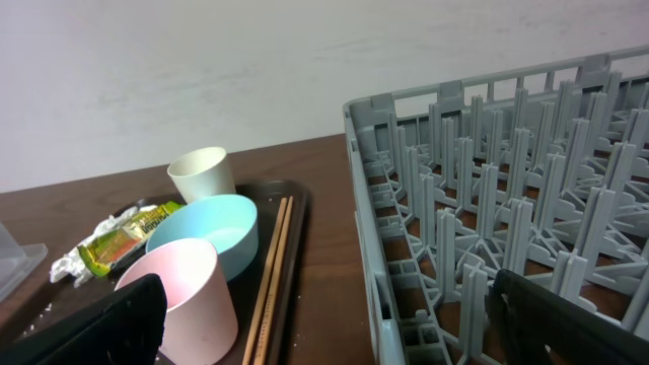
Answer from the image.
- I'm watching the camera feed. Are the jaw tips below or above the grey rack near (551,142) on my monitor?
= below
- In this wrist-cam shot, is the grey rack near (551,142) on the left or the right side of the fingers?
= right
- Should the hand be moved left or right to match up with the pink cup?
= left
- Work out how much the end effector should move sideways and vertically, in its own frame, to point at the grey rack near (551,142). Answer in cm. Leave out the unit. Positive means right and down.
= (26.6, 4.6)
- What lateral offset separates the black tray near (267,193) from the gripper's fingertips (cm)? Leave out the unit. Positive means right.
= -8.1
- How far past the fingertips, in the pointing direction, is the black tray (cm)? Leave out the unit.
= 35.2
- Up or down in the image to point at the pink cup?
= down
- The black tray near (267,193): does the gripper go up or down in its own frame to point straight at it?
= down
